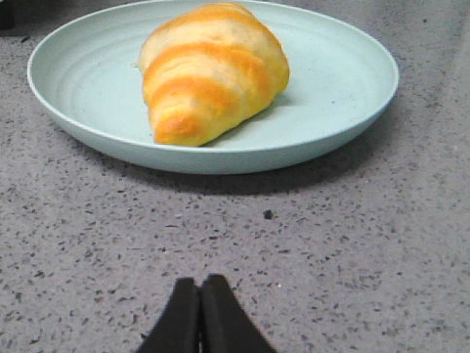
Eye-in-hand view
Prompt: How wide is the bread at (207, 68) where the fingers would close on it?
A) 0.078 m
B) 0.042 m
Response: A) 0.078 m

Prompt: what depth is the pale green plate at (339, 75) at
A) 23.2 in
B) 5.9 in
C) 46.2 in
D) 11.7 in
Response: D) 11.7 in

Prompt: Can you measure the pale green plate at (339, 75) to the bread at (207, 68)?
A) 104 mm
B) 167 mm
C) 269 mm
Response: A) 104 mm

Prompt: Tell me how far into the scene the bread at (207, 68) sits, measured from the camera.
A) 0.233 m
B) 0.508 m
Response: A) 0.233 m

